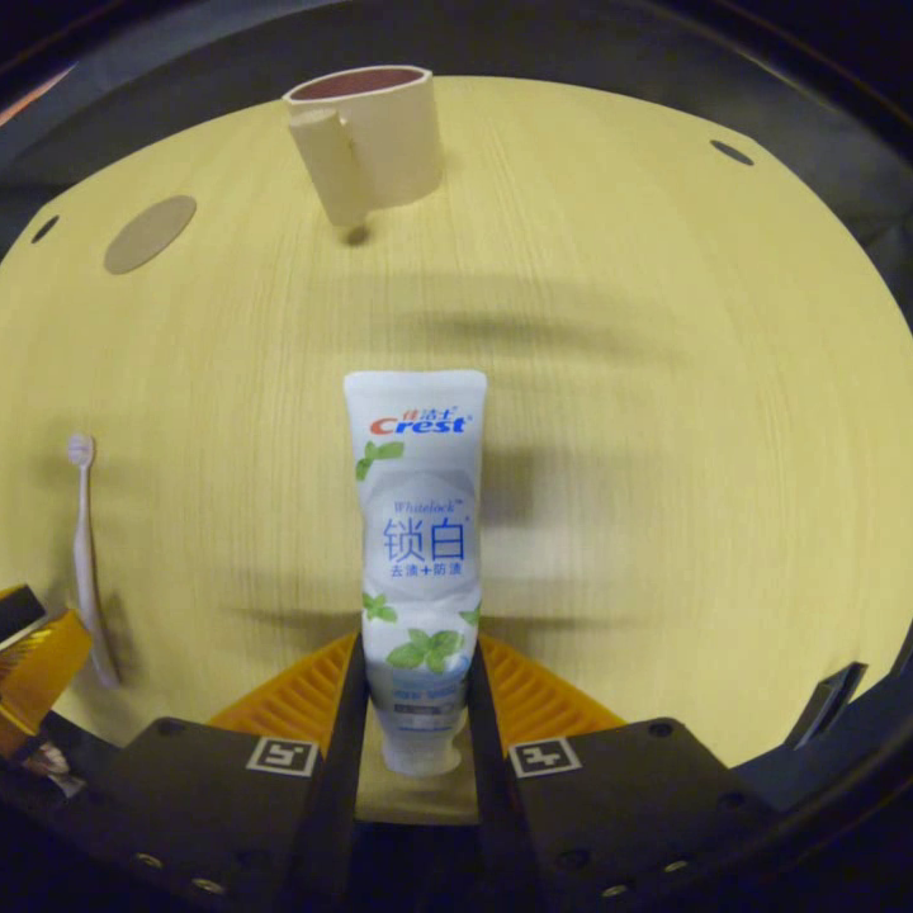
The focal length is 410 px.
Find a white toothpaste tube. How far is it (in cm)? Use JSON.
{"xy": [419, 545], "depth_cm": 11.2}
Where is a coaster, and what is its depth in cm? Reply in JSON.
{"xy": [150, 233], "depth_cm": 23.0}
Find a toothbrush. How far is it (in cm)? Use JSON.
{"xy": [84, 562], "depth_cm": 17.3}
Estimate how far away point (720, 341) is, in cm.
16.7
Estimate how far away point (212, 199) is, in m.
0.23
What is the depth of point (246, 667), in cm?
16.2
